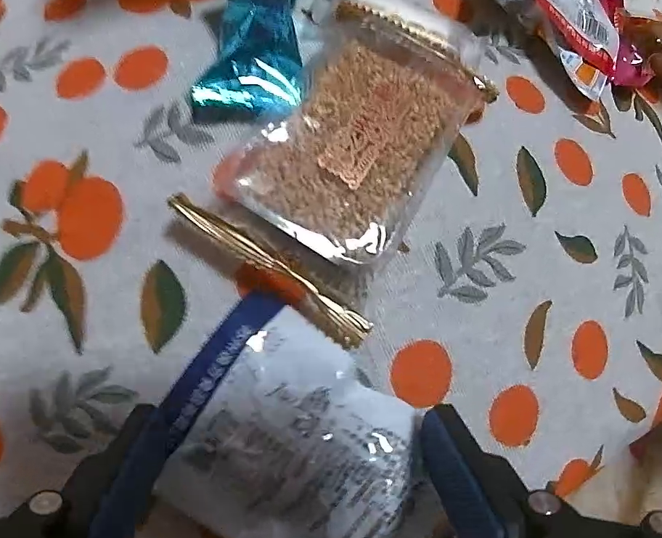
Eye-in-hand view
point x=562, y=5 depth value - 6.4 inches
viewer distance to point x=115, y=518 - 2.8 inches
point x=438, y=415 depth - 4.3 inches
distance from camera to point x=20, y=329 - 4.5 inches
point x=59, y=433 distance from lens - 4.3 inches
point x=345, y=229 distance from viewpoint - 4.8 inches
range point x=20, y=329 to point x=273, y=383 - 3.3 inches
